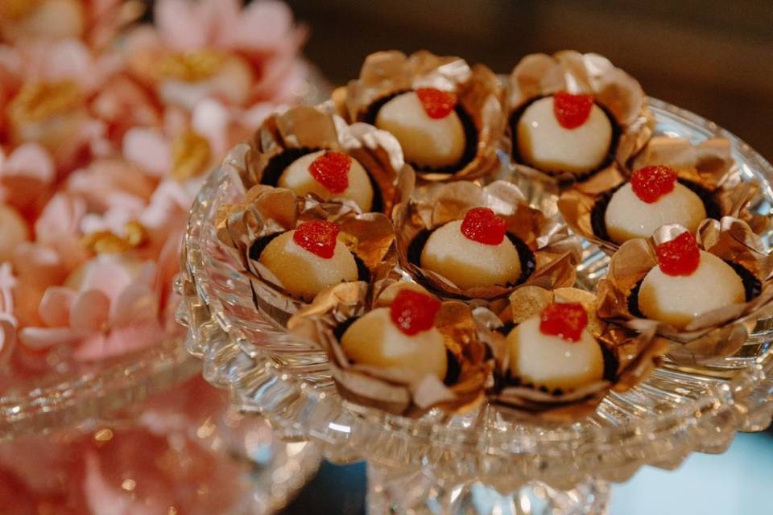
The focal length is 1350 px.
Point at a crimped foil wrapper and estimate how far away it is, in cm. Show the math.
Location: (688, 168)
Edge pixels: (558, 203), (758, 184)
Size in pixels = √((758 - 558)² + (203 - 184)²) = 201 px
Actual size ≈ 6.0 cm
Depth = focal length · actual size / size in pixels = 1350 · 6.0 / 201 = 40.3 cm
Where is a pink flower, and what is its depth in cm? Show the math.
Location: (101, 311)
Edge pixels: (20, 339), (155, 290)
Size in pixels = √((155 - 20)² + (339 - 290)²) = 144 px
Actual size ≈ 4.4 cm
Depth = focal length · actual size / size in pixels = 1350 · 4.4 / 144 = 41.3 cm
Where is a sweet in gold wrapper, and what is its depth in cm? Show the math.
Location: (397, 377)
Edge pixels: (294, 315), (484, 385)
Size in pixels = √((484 - 294)² + (385 - 315)²) = 202 px
Actual size ≈ 5.1 cm
Depth = focal length · actual size / size in pixels = 1350 · 5.1 / 202 = 34.1 cm
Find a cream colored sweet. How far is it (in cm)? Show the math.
Location: (690, 291)
Edge pixels: (638, 304), (741, 280)
Size in pixels = √((741 - 638)² + (304 - 280)²) = 106 px
Actual size ≈ 2.8 cm
Depth = focal length · actual size / size in pixels = 1350 · 2.8 / 106 = 35.7 cm
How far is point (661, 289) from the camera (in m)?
0.368
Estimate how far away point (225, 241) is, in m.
0.370
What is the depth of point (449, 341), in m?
0.358
